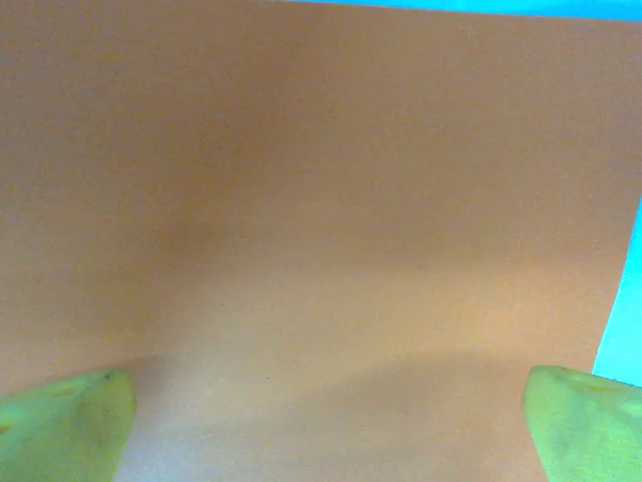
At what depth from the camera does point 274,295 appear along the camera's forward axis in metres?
0.111

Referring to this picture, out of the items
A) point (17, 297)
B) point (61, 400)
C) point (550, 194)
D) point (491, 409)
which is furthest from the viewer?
point (491, 409)

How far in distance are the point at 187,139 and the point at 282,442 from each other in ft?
0.316

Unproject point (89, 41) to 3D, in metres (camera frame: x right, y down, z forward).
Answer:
(-0.052, -0.045, 0.088)

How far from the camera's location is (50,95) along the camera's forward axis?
90mm

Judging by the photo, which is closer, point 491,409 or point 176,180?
point 176,180

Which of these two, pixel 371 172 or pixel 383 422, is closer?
pixel 371 172

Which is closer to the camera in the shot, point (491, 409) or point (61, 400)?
point (61, 400)

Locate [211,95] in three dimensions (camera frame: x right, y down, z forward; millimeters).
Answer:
(-27, -35, 95)

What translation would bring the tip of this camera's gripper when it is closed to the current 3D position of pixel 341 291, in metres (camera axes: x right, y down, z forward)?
(0.004, -0.020, 0.021)

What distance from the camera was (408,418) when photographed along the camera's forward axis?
13.4 cm

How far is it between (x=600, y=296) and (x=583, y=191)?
0.039 meters

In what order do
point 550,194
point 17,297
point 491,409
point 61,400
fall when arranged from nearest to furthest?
point 61,400
point 17,297
point 550,194
point 491,409

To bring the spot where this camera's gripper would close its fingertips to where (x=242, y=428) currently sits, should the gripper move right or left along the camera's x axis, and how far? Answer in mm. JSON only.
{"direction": "left", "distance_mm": 26}

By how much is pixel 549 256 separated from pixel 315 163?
0.079 m

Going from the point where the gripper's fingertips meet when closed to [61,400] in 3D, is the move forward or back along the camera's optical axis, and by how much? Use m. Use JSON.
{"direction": "back", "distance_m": 0.019}

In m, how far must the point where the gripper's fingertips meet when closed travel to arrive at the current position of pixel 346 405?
0.038

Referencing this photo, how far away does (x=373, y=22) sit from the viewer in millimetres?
95

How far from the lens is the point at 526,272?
123 mm

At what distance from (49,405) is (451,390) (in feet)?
0.371

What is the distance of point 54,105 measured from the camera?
90 millimetres

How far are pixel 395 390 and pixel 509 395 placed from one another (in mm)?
42

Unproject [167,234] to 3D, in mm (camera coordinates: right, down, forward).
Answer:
(-40, -2, 102)

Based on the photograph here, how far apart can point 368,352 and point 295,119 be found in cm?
7.2

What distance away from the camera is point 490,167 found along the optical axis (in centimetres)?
11.1

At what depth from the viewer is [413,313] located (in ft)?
0.397

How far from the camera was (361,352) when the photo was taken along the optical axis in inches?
4.79
